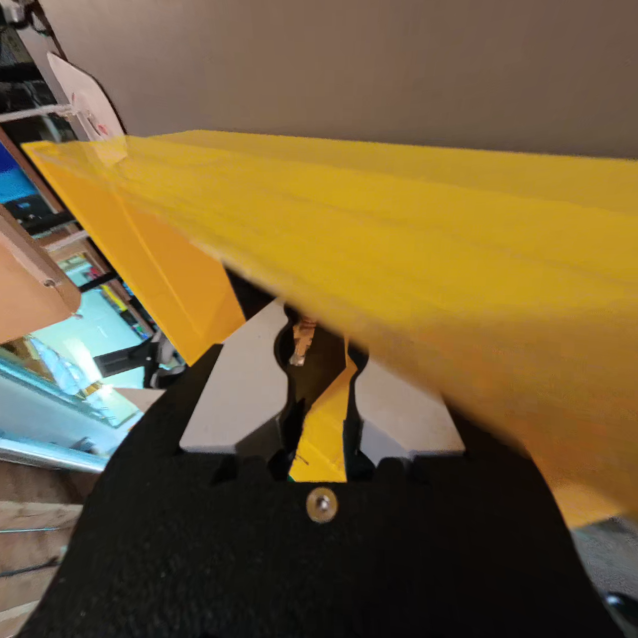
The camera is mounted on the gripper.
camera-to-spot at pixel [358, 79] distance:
0.11 metres.
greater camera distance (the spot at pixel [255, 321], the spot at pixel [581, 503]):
The spot at pixel [255, 321].
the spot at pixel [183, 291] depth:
0.26 metres.
